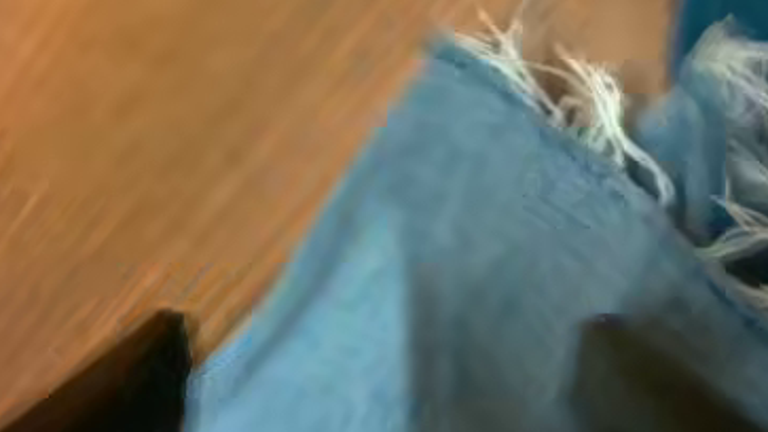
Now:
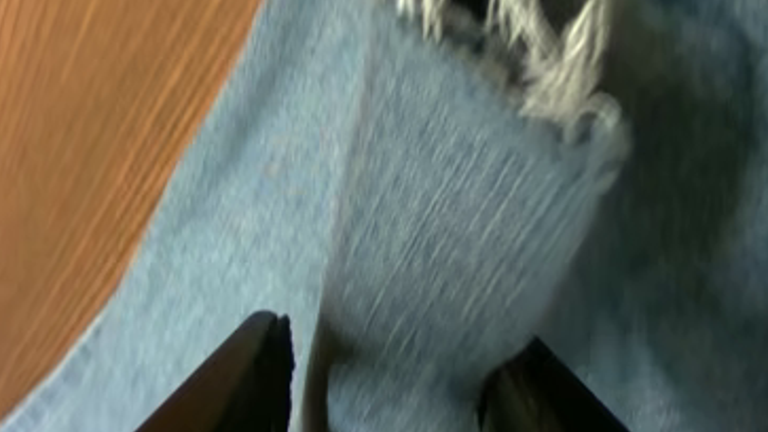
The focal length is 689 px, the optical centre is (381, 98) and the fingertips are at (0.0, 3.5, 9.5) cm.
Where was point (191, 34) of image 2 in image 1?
[179, 235]
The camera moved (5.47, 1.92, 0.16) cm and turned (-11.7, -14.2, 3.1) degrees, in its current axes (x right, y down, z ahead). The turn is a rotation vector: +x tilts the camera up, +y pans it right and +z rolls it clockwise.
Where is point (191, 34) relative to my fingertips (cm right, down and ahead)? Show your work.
Same point in image 1: (179, 235)
Lens distortion: small
Without the rotation = (179, 235) rotated by (11.7, 14.2, -3.1) degrees = (361, 95)
Parallax in x = 361 − 191 = 170 px
Pixels from centre = 361 − 381 = -20 px
Depth = (focal length × move right − pixels from centre × move ahead) ÷ parallax = (689 × 5.47 − (-20) × 0.16) ÷ 170 = (3768.83 − (-3.2)) ÷ 170 = 3772.03 ÷ 170 = 22.2 cm
Right of the camera = (x − centre x) × depth ÷ focal length = (191 − 381) × 22.2 ÷ 689 = -6.1 cm
Down from the camera = (y − centre y) × depth ÷ focal length = (34 − 98) × 22.2 ÷ 689 = -2.1 cm
Offset = (right, down, depth) − fingertips = (-6.1, -2.1, 22.2) − (0.0, 3.5, 9.5) = (-6.1, -5.6, 12.7) cm
Between the fingers? no
